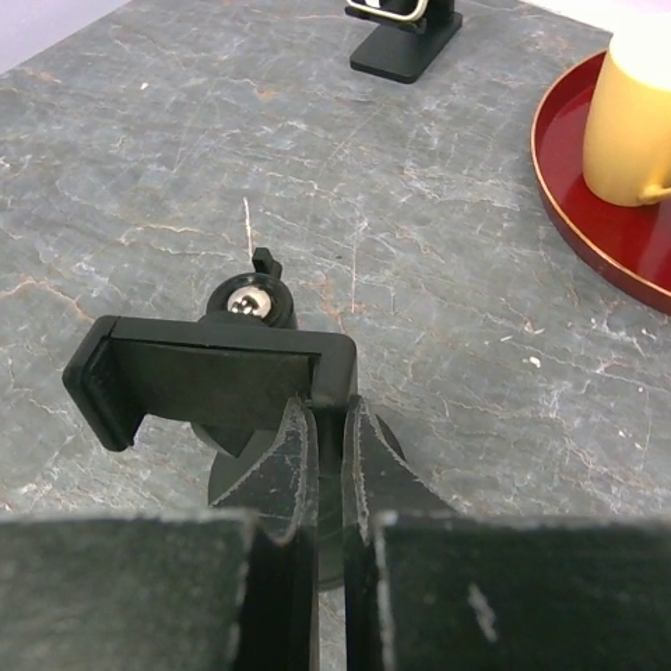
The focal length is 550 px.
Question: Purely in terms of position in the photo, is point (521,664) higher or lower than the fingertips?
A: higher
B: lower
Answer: B

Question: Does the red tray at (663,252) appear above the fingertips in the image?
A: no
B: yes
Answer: B

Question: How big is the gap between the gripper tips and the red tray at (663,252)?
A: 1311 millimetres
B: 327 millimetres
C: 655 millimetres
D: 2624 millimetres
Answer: B

